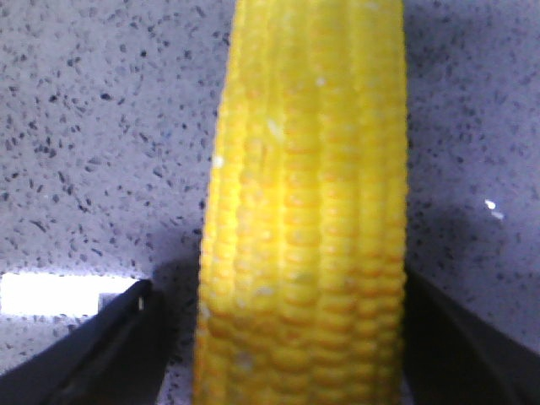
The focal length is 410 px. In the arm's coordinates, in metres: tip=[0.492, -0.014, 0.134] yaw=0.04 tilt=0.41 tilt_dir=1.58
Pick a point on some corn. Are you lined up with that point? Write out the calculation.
Corn: at (304, 211)
Where the gripper would land: (278, 306)
Offset right in the image ≈ 0.005 m
Offset up in the image ≈ 0.026 m
Image right, in the arm's axes = (cos(yaw), sin(yaw)) = (cos(0.04), sin(0.04)) = (0.999, 0.040)
Image up, in the arm's axes = (-sin(yaw), cos(yaw)) = (-0.040, 0.999)
Move = offset right × image right + offset up × image up = 0.005 × (0.999, 0.040) + 0.026 × (-0.040, 0.999) = (0.004, 0.026) m
Goal = tip + move = (0.492, -0.014) + (0.004, 0.026) = (0.496, 0.012) m
Length of the move = √(0.004² + 0.026²) = 0.026 m
Lined up (within 0.02 m)? 0.026 ≥ 0.02, so no
